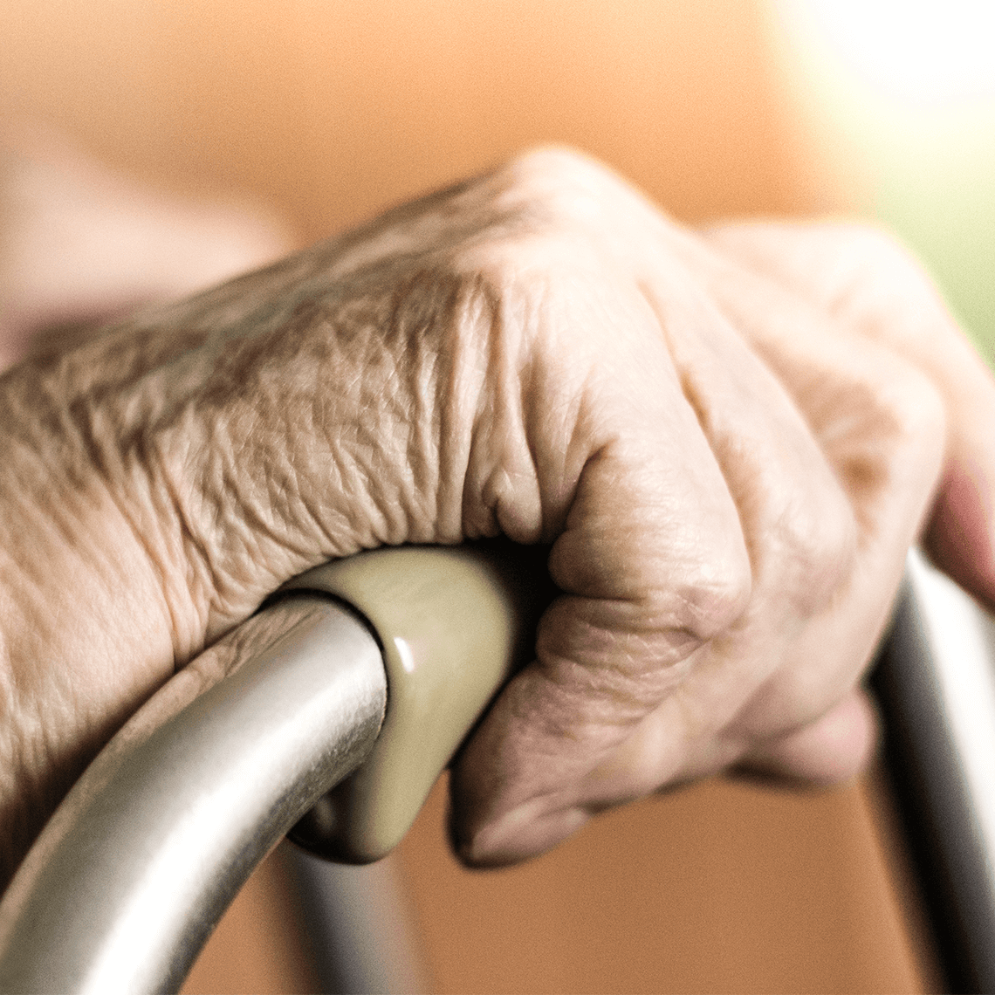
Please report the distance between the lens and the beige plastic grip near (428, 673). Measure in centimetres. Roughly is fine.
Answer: I'd say 20 centimetres.
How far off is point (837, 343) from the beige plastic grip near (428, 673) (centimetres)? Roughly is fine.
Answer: Close to 12 centimetres.
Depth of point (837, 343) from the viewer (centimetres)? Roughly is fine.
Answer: 28 centimetres or so.
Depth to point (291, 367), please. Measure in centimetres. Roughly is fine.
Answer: Maybe 21 centimetres.
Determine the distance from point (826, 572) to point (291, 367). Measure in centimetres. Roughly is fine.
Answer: Roughly 9 centimetres.
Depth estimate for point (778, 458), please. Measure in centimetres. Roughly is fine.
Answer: Somewhere near 23 centimetres.
